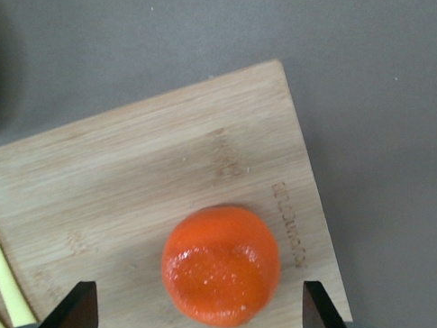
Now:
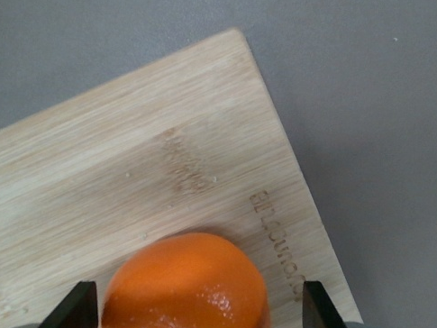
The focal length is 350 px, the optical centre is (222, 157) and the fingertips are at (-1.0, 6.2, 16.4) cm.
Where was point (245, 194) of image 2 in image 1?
[269, 183]
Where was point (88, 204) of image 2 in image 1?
[152, 177]
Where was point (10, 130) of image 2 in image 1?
[103, 116]
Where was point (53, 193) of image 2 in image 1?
[128, 166]
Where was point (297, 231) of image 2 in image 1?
[304, 215]
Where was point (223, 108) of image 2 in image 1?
[260, 118]
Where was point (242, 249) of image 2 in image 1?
[263, 222]
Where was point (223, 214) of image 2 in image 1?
[251, 195]
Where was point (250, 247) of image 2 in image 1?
[268, 222]
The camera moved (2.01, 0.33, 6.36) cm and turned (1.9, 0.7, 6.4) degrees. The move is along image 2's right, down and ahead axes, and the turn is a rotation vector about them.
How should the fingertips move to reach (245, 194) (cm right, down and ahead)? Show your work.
Match in image 1: (269, 183)
Lens distortion: small
Corrected for the turn = (269, 183) rotated by (-1.9, -0.7, -6.4) degrees = (268, 189)
Shift in x = 268 − 245 = 23 px
Pixels from centre = 268 − 222 = 46 px
Depth = (focal length × move right − pixels from centre × move ahead) ÷ shift = (350 × 2.01 − 46 × 6.36) ÷ 23 = (703.5 − 292.56) ÷ 23 = 410.94 ÷ 23 = 17.9 cm
Right of the camera = (x − centre x) × depth ÷ focal length = (245 − 222) × 17.9 ÷ 350 = 1.2 cm
Down from the camera = (y − centre y) × depth ÷ focal length = (194 − 157) × 17.9 ÷ 350 = 1.9 cm
From the fingertips = (right, down, depth) − fingertips = (1.2, 1.9, 17.9) − (-1.0, 6.2, 16.4) = (2.2, -4.3, 1.5) cm
Between the fingers? no
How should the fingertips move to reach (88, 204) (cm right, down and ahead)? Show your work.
Match in image 1: (152, 177)
Lens distortion: small
Corrected for the turn = (152, 177) rotated by (-1.9, -0.7, -6.4) degrees = (151, 197)
Shift in x = 151 − 88 = 63 px
Pixels from centre = 151 − 222 = -71 px
Depth = (focal length × move right − pixels from centre × move ahead) ÷ shift = (350 × 2.01 − (-71) × 6.36) ÷ 63 = (703.5 − (-451.56)) ÷ 63 = 1155.06 ÷ 63 = 18.3 cm
Right of the camera = (x − centre x) × depth ÷ focal length = (88 − 222) × 18.3 ÷ 350 = -7.0 cm
Down from the camera = (y − centre y) × depth ÷ focal length = (204 − 157) × 18.3 ÷ 350 = 2.5 cm
From the fingertips = (right, down, depth) − fingertips = (-7.0, 2.5, 18.3) − (-1.0, 6.2, 16.4) = (-6.0, -3.7, 1.9) cm
Between the fingers? no
